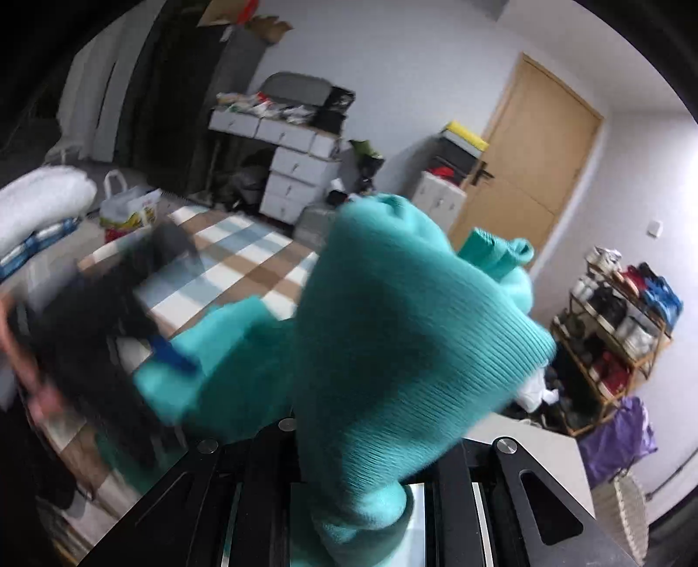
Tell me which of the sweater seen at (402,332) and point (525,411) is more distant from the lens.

The farther one is point (525,411).

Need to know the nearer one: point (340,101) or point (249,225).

Point (249,225), it seems.

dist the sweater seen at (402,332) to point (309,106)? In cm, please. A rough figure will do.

approx 177 centimeters

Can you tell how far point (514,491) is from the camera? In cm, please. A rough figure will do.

Point (514,491) sits about 5 centimeters away.

